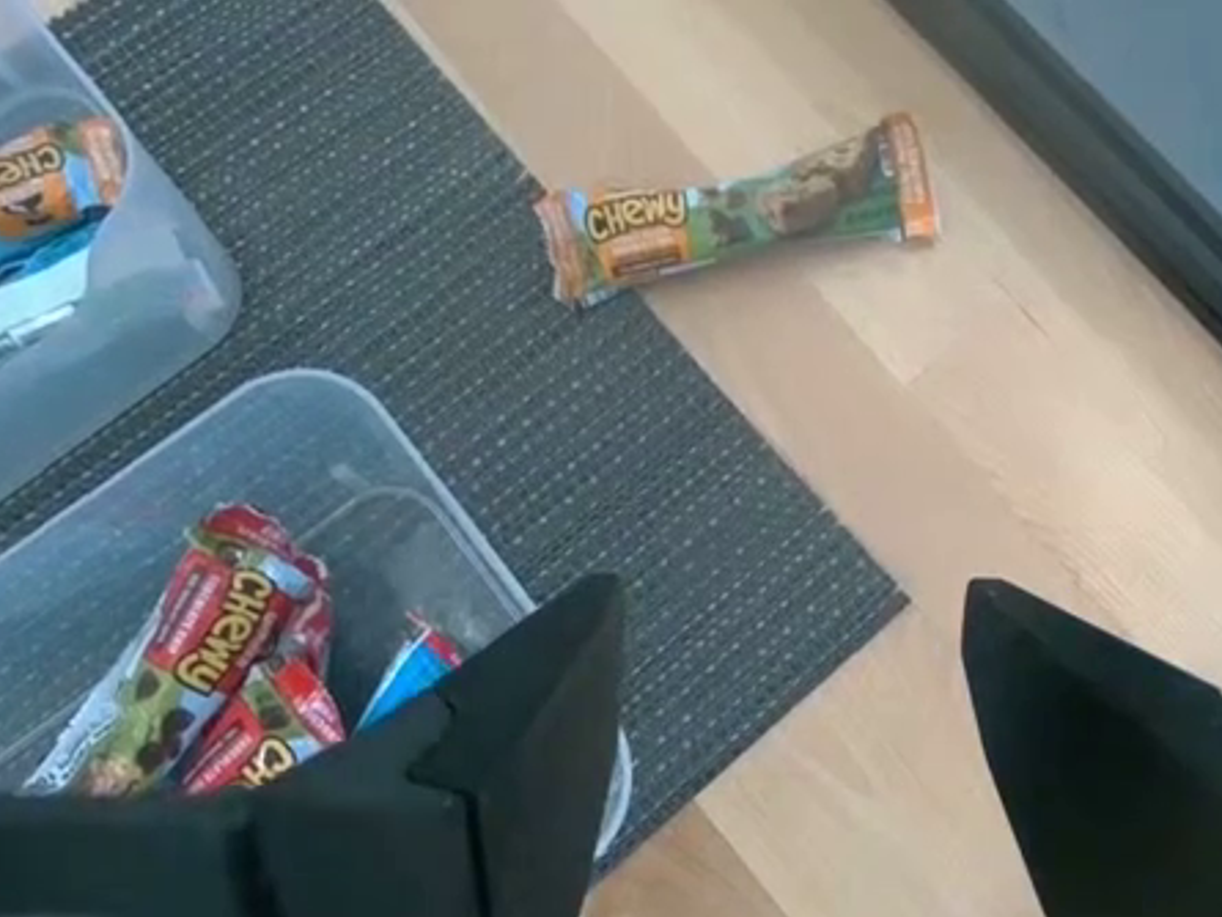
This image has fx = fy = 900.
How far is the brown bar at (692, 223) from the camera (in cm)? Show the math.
Real size ≈ 13.3 cm
Edge pixels: (550, 253), (927, 175)
Apparent size = √((927 - 550)² + (253 - 175)²) = 385 px
Distance = focal length · real size / apparent size = 900 · 13.3 / 385 = 31.1 cm
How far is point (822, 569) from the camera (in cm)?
29.5
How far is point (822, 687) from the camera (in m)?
0.287
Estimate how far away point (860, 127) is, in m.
0.332
